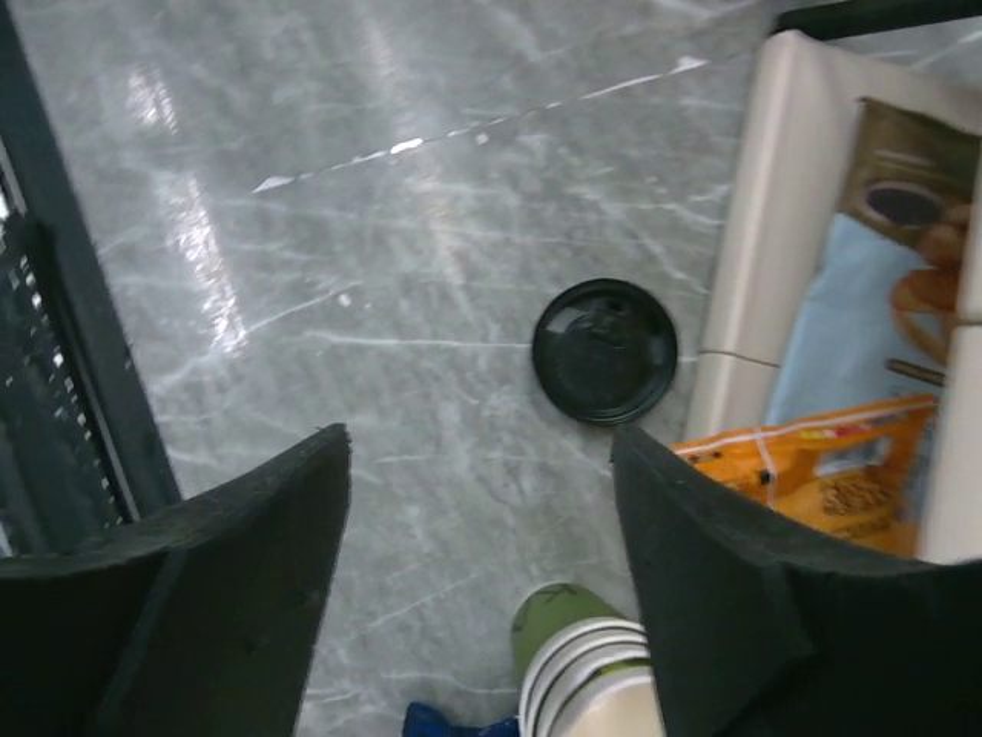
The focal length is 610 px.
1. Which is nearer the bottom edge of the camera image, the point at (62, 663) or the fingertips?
the point at (62, 663)
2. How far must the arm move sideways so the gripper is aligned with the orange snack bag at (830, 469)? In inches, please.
right by 7.8 in
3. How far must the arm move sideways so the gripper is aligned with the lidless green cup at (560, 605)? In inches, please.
right by 1.5 in
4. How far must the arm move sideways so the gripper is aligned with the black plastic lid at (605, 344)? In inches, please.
right by 2.8 in
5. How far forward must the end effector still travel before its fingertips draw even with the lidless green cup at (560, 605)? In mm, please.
34 mm
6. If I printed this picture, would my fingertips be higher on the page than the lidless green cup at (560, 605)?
yes
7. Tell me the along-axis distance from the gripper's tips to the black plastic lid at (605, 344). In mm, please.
179 mm
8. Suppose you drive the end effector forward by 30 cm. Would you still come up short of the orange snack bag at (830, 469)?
no
